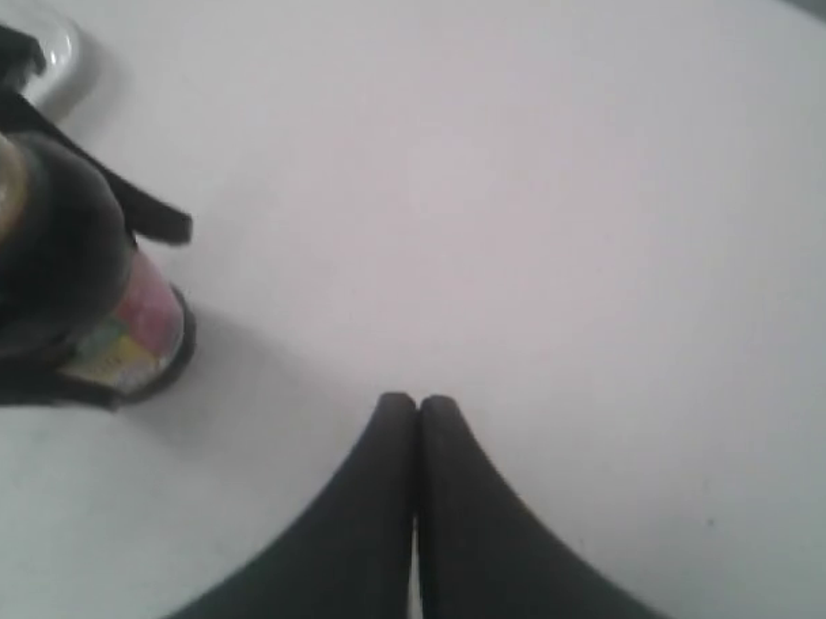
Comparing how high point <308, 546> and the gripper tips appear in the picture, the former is lower.
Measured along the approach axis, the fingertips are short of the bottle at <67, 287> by 6.2cm.
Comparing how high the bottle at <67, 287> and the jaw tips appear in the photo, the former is higher.
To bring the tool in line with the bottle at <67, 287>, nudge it left.
